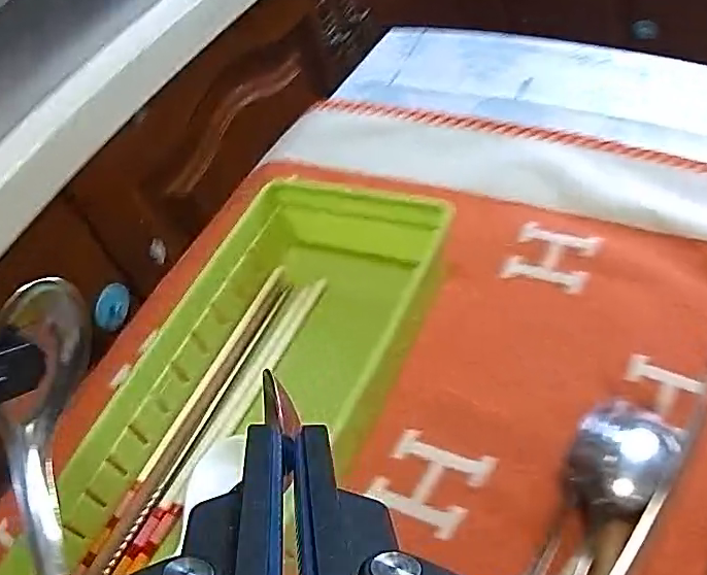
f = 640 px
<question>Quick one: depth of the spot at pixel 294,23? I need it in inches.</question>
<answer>25.2</answer>
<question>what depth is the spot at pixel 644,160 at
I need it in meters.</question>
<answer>0.381</answer>
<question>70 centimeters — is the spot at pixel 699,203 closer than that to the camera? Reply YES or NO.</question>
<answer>YES</answer>
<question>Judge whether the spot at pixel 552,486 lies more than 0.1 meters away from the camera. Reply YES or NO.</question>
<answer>YES</answer>
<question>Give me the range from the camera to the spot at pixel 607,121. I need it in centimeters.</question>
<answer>41.9</answer>
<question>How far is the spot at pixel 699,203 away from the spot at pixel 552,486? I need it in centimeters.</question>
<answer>20.3</answer>
